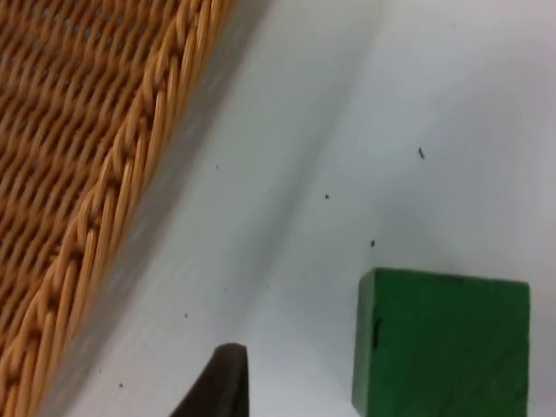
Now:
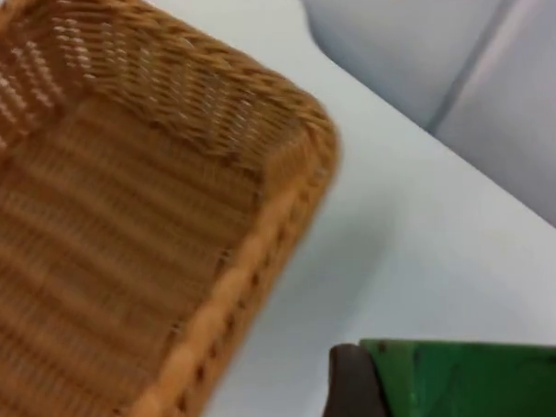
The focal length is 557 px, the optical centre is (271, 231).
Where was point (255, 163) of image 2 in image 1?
out of view
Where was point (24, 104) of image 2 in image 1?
out of view
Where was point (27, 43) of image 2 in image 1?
out of view
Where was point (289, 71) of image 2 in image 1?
out of view
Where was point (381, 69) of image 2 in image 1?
out of view
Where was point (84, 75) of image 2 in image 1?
out of view
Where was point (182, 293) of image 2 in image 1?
[116, 111]
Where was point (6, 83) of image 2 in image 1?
out of view
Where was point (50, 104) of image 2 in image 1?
out of view
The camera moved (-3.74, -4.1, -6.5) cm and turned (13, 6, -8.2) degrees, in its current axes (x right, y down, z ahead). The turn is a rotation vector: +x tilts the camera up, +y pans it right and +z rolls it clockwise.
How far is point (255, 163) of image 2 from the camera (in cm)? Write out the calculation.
In image 1: out of view, so can't triangulate
Depth ≈ 32.8 cm
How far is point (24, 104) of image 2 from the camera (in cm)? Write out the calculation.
In image 1: out of view, so can't triangulate
Depth ≈ 31.7 cm
